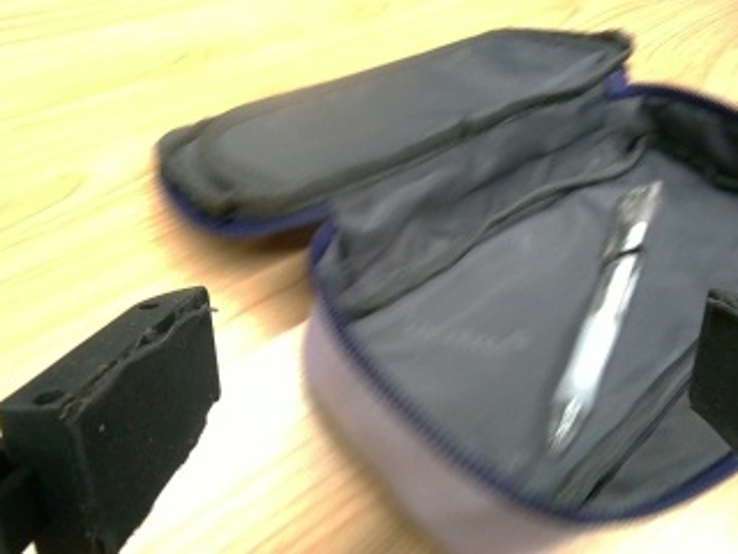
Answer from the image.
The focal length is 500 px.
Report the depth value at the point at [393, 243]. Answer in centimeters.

18.7 centimetres

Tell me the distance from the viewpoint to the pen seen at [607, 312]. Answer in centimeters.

17.8 centimetres

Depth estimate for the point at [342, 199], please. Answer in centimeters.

17.2 centimetres

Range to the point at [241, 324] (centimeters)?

17.9 centimetres

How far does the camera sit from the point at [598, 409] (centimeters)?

15.9 centimetres

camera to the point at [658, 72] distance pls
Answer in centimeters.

31.2 centimetres

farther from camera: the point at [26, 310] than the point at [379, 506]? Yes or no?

yes

